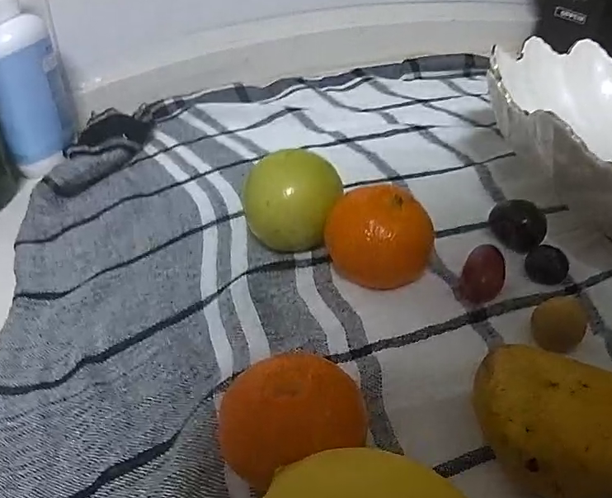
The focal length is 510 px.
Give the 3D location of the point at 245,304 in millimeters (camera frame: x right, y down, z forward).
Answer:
(-26, 23, 218)

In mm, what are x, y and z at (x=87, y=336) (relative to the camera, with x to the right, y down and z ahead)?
(-102, 35, 218)

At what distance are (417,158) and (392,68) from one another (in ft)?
0.57

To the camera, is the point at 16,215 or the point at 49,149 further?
the point at 49,149

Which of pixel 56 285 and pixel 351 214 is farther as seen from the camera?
pixel 56 285

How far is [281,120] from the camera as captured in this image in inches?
15.13

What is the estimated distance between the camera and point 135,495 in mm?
151

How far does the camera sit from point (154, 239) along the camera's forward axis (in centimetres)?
27.5

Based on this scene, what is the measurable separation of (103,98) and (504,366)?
41.0cm

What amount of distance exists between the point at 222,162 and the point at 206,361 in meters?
0.18

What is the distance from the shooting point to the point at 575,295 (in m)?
0.21

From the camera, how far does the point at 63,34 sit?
391 millimetres

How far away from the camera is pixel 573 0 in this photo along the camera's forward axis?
1.524 ft

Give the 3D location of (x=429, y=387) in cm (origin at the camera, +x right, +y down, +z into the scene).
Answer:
(4.5, 5.0, 17.8)

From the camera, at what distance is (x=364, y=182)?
11.87 inches

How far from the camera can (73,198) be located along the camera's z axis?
321 millimetres

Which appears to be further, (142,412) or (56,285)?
(56,285)

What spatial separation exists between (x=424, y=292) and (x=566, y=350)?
6.7 centimetres

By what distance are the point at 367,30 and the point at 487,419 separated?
443mm

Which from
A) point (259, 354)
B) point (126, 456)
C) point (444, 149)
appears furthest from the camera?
point (444, 149)

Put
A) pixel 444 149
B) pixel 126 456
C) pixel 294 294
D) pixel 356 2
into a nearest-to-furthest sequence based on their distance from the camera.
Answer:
pixel 126 456 < pixel 294 294 < pixel 444 149 < pixel 356 2

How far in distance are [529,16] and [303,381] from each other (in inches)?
23.02

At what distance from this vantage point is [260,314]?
0.21 meters
